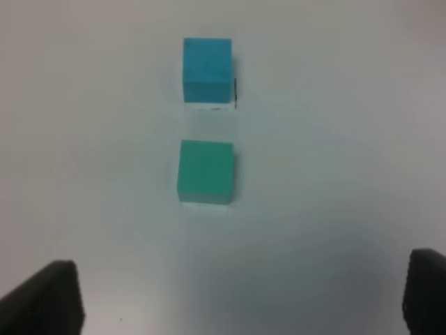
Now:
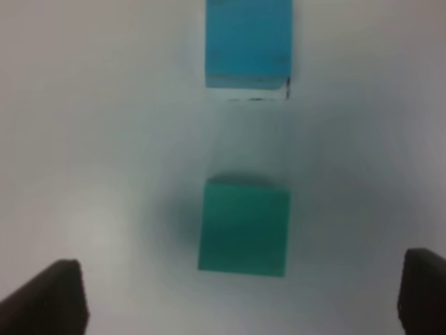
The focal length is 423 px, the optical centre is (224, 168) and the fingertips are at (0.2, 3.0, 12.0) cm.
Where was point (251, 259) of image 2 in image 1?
[209, 183]
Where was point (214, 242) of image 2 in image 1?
[186, 172]
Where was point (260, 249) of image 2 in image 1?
[214, 176]
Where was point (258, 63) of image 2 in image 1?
[213, 76]
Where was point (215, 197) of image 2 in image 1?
[187, 146]
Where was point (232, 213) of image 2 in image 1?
[197, 155]
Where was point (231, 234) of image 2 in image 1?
[196, 167]
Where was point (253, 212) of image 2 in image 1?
[210, 154]
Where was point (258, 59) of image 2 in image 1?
[213, 74]
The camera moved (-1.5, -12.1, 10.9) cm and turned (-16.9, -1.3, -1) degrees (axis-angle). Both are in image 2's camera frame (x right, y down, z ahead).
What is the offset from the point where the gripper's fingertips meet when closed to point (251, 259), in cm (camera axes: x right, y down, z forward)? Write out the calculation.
Match in image 1: (209, 183)
Lens distortion: small
With the camera's turn undone = (209, 183) rotated by (16.9, 1.3, 1) degrees = (219, 56)
Disparity in y = 56 - 259 = -203 px
Pixels from centre = 56 - 168 = -112 px
Depth = (focal length * move down - pixels from centre * move ahead) / disparity = (423 * (-12.1) - (-112) * 10.9) / (-203) = (-5118.3 - (-1220.8)) / (-203) = -3897.5 / (-203) = 19.2 cm
Right of the camera = (x - centre x) * depth / focal length = (251 - 224) * 19.2 / 423 = 1.2 cm
Down from the camera = (y - centre y) * depth / focal length = (259 - 168) * 19.2 / 423 = 4.1 cm
From the fingertips = (right, down, depth) - fingertips = (1.2, 4.1, 19.2) - (0.2, 3.0, 12.0) = (1.0, 1.1, 7.2) cm
Between the fingers? no
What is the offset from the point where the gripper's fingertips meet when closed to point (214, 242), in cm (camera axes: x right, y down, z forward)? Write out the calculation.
Match in image 1: (186, 172)
Lens distortion: small
With the camera's turn undone = (186, 172) rotated by (16.9, 1.3, 1) degrees = (195, 43)
Disparity in y = 43 - 242 = -199 px
Pixels from centre = 43 - 168 = -125 px
Depth = (focal length * move down - pixels from centre * move ahead) / disparity = (423 * (-12.1) - (-125) * 10.9) / (-199) = (-5118.3 - (-1362.5)) / (-199) = -3755.8 / (-199) = 18.9 cm
Right of the camera = (x - centre x) * depth / focal length = (214 - 224) * 18.9 / 423 = -0.4 cm
Down from the camera = (y - centre y) * depth / focal length = (242 - 168) * 18.9 / 423 = 3.3 cm
From the fingertips = (right, down, depth) - fingertips = (-0.4, 3.3, 18.9) - (0.2, 3.0, 12.0) = (-0.6, 0.3, 6.9) cm
Between the fingers? no
